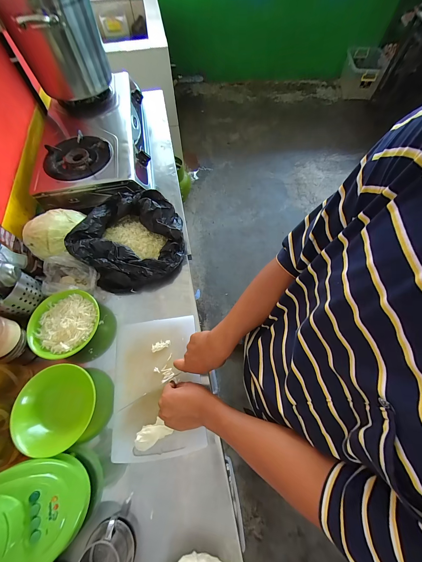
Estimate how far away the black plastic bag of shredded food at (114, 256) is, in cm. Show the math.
Endpoints: (97, 285), (178, 214)
Real size ≈ 31.7 cm
Size in pixels = √((178 - 97)² + (285 - 214)²) = 108 px
Focal length ≈ 220 px
Distance = focal length × real size / size in pixels = 220 × 31.7 / 108 = 64.6 cm
